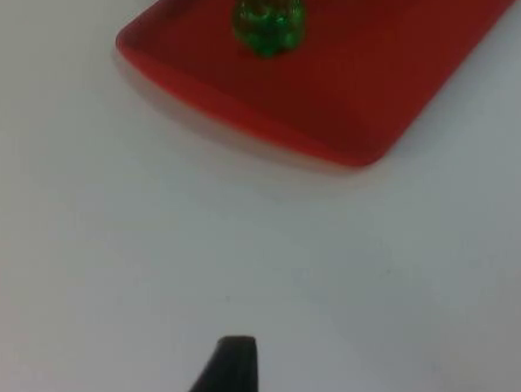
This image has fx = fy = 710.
- Give me the direct distance from the tray at (x=390, y=70) to the spot at (x=1, y=140).
- 30.9 cm
- The spot at (x=394, y=215) or the tray at (x=390, y=70): which one is nearer the camera?
- the spot at (x=394, y=215)
- i need the depth for the spot at (x=442, y=168)
- 51.4 cm
- Checking: how far is the spot at (x=1, y=140) from my camera right now?
- 55.6 cm
- I'd like to know which is nearer the camera: the spot at (x=95, y=97) or the spot at (x=37, y=243).
- the spot at (x=37, y=243)
- how far is the spot at (x=507, y=124) from the spot at (x=442, y=168) in real life
- 6.9 cm
- Find the distance between the spot at (x=37, y=209) and the camera.
- 51.0 cm
